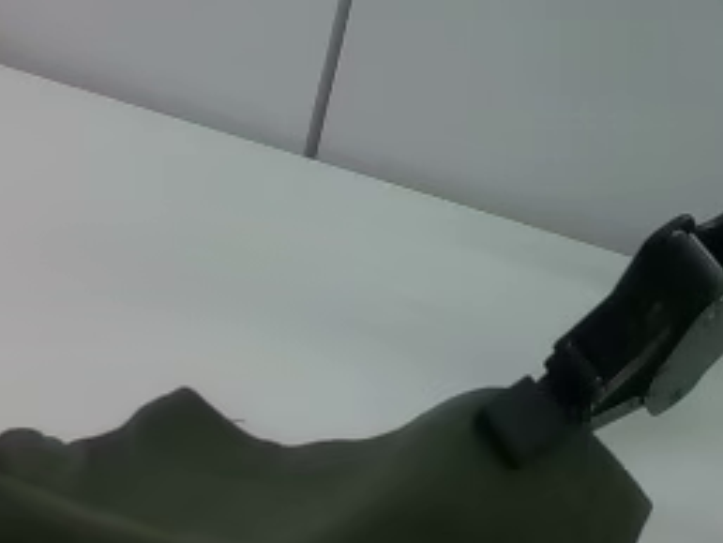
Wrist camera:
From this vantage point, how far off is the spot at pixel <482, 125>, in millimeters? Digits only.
775

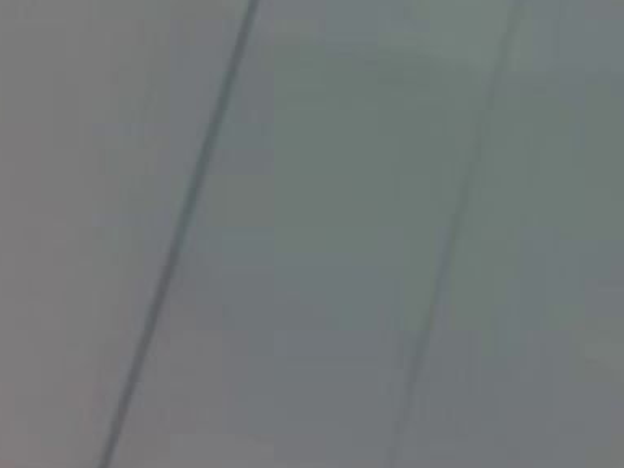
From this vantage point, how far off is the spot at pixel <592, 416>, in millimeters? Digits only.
902

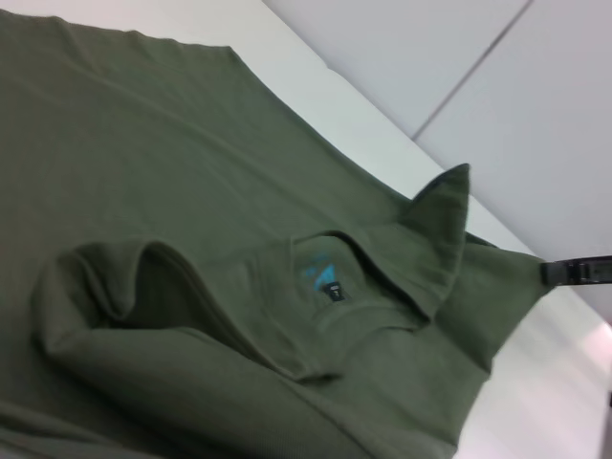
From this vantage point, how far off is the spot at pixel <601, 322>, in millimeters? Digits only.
776

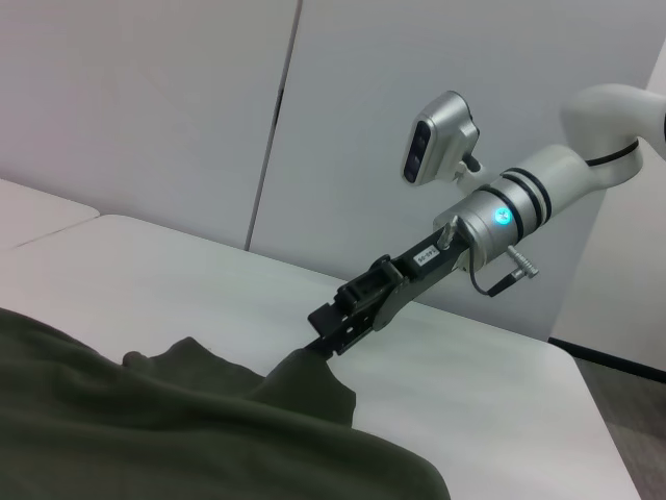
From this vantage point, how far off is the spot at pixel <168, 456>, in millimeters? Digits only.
377

